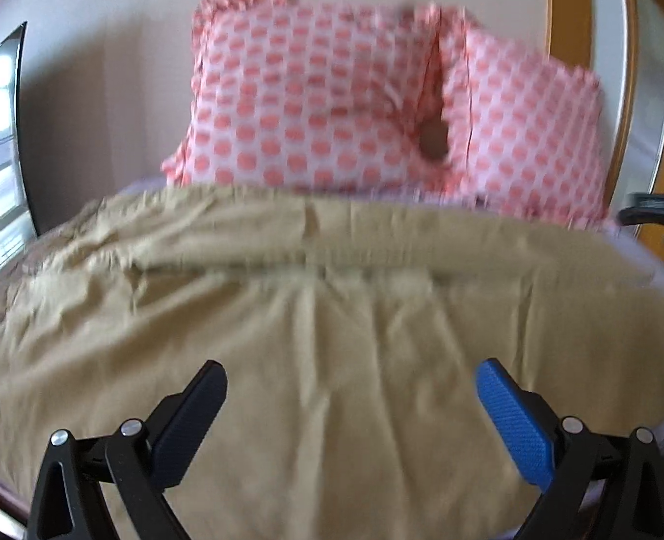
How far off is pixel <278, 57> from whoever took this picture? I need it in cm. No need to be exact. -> 40 centimeters
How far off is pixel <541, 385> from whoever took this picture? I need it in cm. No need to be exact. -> 16 centimeters
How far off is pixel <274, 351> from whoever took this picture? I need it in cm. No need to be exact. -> 18 centimeters
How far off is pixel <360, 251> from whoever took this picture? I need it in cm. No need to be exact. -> 26 centimeters
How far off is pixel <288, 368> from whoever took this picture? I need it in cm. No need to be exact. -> 17 centimeters
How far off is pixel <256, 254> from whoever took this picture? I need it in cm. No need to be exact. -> 24 centimeters
